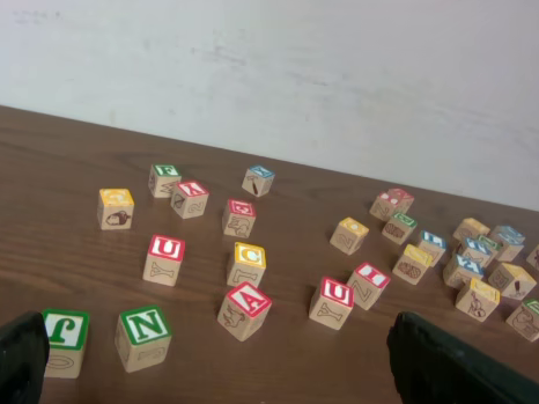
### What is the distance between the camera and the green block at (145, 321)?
26.1cm

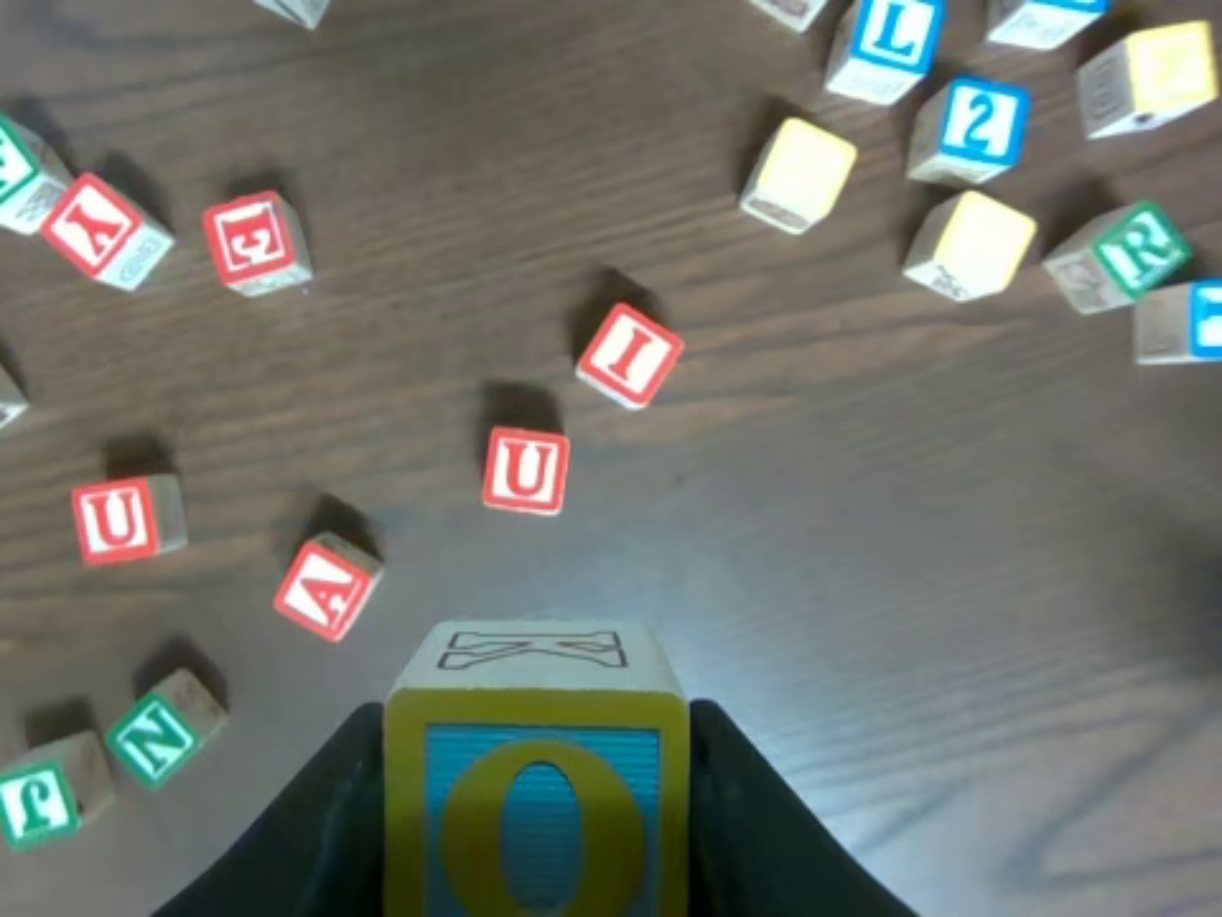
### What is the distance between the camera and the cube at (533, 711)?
7.7cm

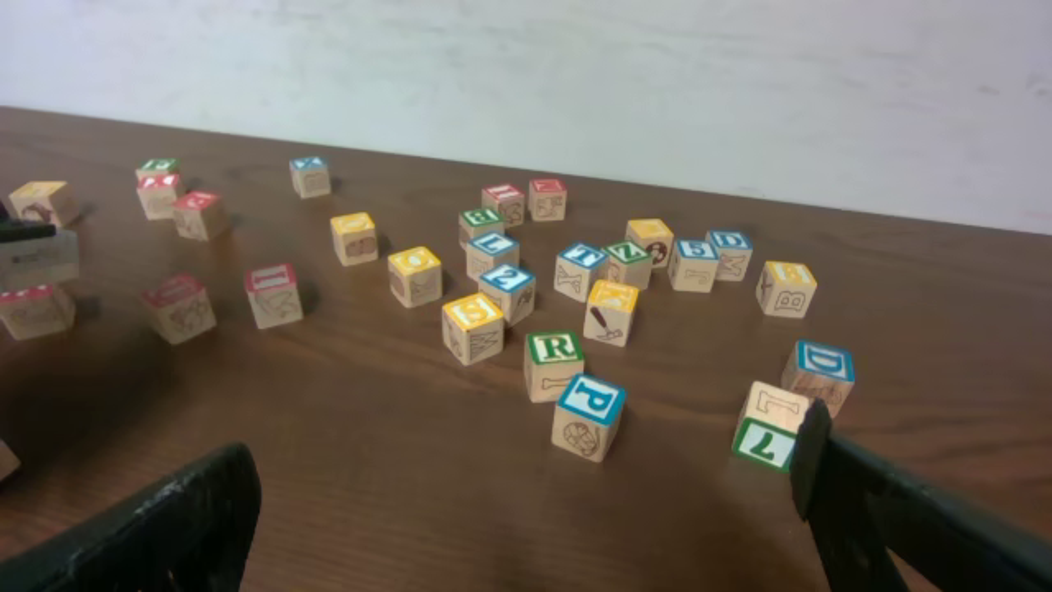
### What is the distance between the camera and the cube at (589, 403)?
27.9cm

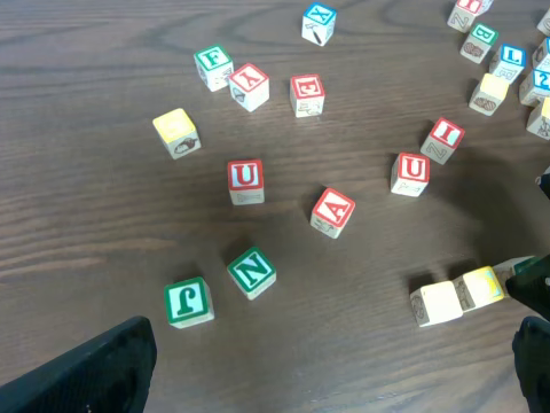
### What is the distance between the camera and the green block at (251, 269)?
30.1cm

